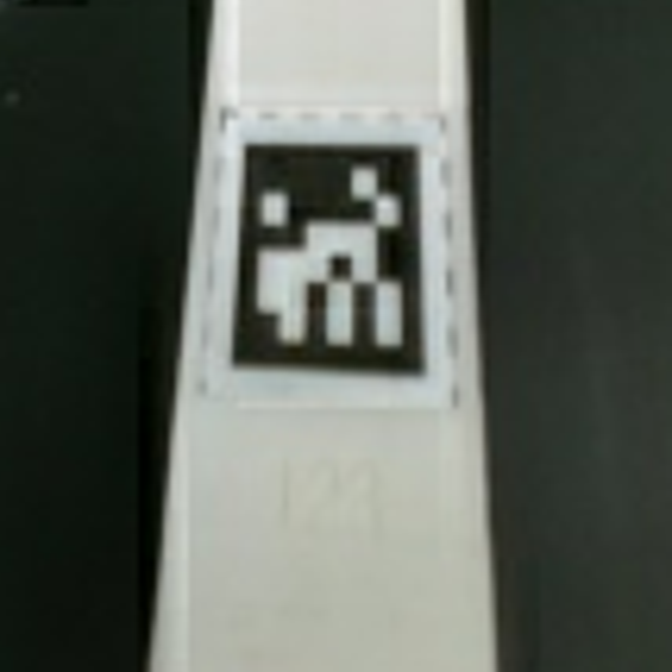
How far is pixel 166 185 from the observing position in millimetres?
207

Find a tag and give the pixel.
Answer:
(329, 260)

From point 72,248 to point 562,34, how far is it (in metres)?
0.111

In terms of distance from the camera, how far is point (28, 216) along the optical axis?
0.660 feet

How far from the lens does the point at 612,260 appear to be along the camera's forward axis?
8.48 inches

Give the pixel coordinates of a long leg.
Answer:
[323, 574]

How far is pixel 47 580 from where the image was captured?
0.597ft

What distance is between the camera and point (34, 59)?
211 mm

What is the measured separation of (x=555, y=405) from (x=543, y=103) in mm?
41

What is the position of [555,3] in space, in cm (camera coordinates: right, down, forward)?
(4.9, -4.2, 23.1)

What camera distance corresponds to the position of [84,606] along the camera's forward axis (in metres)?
0.182

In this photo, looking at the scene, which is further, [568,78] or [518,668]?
[568,78]

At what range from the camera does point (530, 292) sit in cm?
21.1

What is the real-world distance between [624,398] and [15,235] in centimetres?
12.6

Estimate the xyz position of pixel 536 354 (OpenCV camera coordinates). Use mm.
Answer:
(41, 2, 207)

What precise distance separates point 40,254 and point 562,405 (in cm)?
10.7

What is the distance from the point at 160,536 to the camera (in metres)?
0.188
